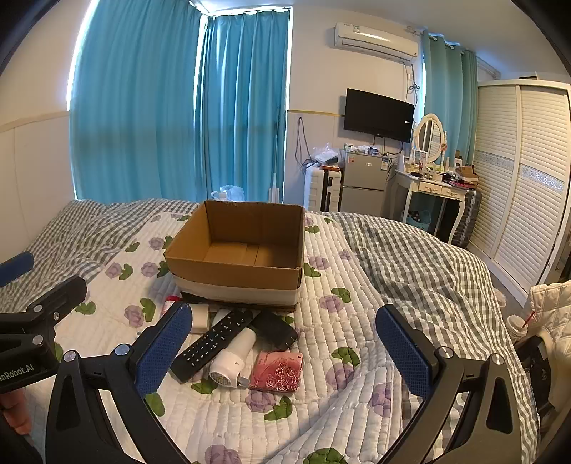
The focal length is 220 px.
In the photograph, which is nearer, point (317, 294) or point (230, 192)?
point (317, 294)

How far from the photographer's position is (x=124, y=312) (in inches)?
11.54

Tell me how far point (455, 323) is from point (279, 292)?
0.289 m

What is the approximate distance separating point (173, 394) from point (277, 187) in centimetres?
223.7

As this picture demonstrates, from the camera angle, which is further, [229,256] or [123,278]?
[229,256]

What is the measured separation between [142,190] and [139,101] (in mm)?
638

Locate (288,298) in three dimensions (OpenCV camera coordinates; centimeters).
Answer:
(0.5, 9.3, 34.3)

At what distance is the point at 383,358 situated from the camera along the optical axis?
23.3 centimetres

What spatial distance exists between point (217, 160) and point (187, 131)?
48.9 cm

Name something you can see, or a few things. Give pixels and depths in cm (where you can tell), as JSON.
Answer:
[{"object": "dressing table", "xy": [435, 186], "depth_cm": 162.7}, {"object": "grey checked bedspread", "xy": [421, 264], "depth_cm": 41.6}, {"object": "black remote", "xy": [214, 344], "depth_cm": 28.4}, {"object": "straw", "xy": [528, 319]}, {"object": "empty cardboard box", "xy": [239, 246], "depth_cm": 50.0}, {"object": "pink rose-patterned box", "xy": [277, 371], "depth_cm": 26.7}]

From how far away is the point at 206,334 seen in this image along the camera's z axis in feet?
0.985

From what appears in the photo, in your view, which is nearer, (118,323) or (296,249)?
(118,323)

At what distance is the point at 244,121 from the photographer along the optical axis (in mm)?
2020

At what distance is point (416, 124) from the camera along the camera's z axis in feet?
5.677

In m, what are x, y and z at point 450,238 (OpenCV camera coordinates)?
(1.754, -0.011, 1.870)

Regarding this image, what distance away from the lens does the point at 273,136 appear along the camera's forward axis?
82.39 inches

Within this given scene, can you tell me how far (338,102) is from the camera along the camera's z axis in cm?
180.5

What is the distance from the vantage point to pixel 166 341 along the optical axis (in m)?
0.074
